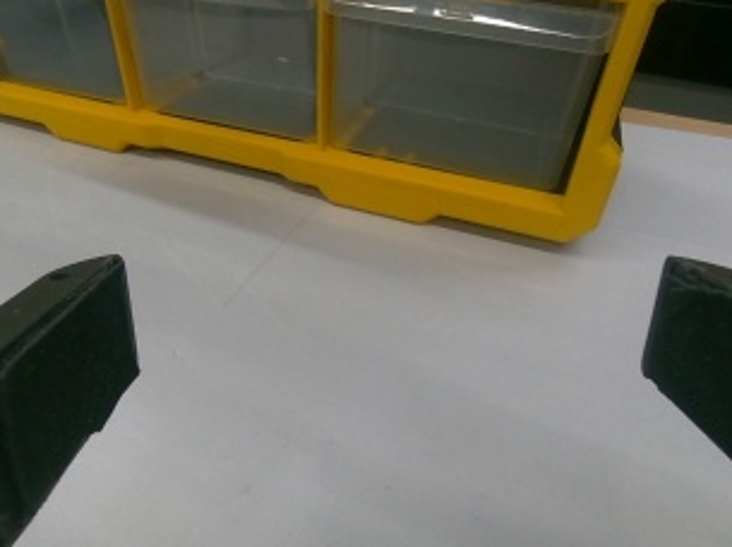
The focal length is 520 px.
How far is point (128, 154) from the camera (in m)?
0.31
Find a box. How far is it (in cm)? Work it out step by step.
Pixel: (466, 70)
Opposite edges: (337, 72), (590, 98)
Size in the image = √((590 - 337)² + (98 - 72)²) = 254 px
Actual size ≈ 11.0 cm
Depth = focal length × actual size / size in the image = 520 × 11.0 / 254 = 22.5 cm
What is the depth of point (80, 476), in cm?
15.5
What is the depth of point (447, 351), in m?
0.20
